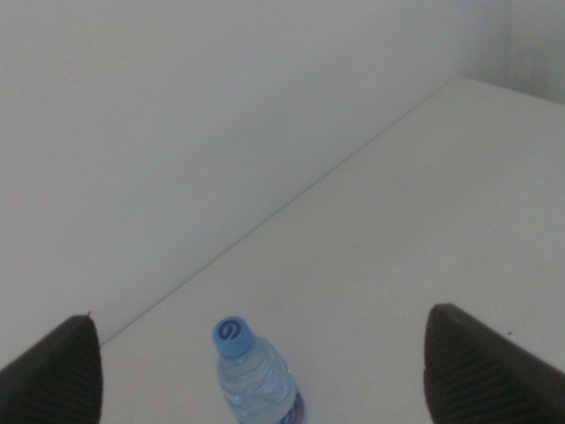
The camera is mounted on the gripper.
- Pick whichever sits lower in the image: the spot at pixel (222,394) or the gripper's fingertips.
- The spot at pixel (222,394)
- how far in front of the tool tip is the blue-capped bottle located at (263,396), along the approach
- Around 27.3 centimeters
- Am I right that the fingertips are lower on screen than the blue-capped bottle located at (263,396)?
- No
